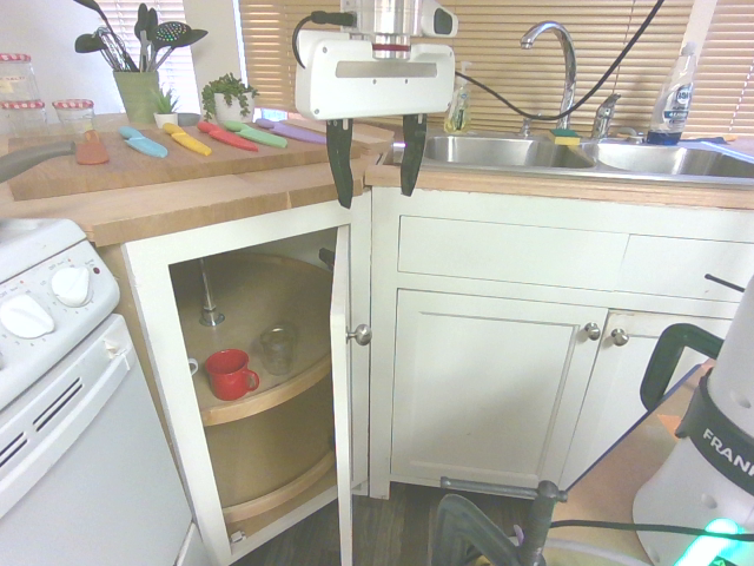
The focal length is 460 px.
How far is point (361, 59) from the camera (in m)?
0.46
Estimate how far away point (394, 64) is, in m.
0.49
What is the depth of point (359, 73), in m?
0.47
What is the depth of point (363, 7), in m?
0.44
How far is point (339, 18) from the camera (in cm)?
44.6
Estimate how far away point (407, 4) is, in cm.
44.1
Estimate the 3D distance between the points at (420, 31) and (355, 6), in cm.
6.9
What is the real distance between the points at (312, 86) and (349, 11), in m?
0.09
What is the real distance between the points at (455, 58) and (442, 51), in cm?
2.2
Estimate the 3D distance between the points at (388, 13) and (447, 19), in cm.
8.5
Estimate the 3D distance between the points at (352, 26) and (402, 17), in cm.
4.9
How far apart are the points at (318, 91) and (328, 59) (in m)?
0.03
